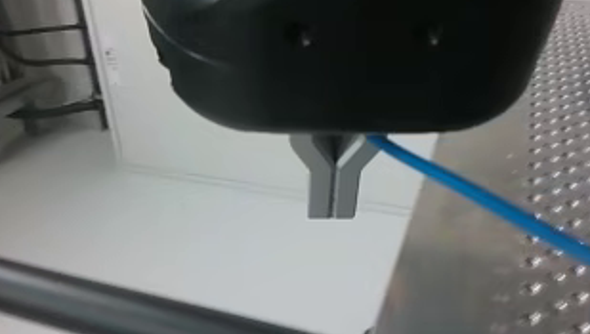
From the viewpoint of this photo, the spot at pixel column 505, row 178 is 35 centimeters away.
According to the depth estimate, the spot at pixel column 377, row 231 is 145 centimeters from the camera.
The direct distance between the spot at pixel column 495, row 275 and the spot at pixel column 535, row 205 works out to 7 centimeters.
